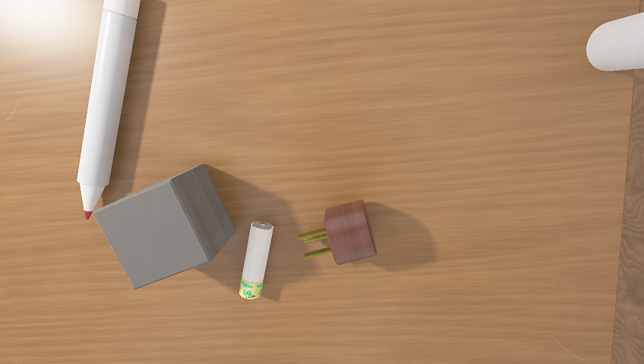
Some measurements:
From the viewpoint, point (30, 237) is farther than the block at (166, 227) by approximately 6 centimetres.
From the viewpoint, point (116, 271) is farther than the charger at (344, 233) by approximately 5 centimetres.
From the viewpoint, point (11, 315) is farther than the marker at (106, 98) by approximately 6 centimetres.
